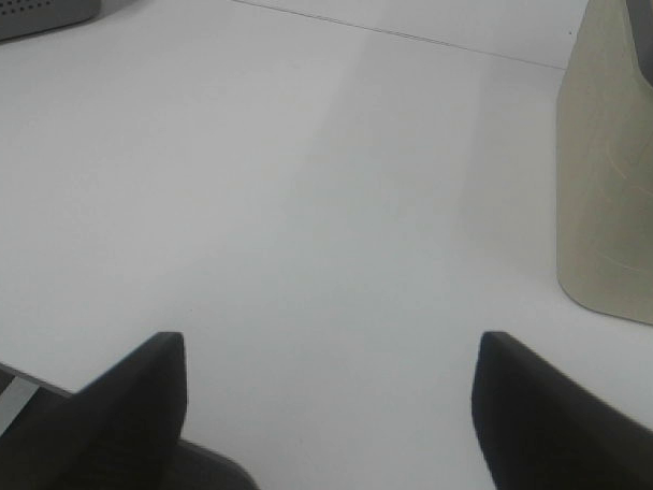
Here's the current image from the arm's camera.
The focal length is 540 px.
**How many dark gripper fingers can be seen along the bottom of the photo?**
Two

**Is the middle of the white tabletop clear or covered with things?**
The middle of the white tabletop is clear.

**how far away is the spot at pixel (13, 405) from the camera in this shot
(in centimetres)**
36.2 centimetres

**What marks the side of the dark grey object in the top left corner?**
Rows of small holes

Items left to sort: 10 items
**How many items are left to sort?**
There are 10 items left to sort.

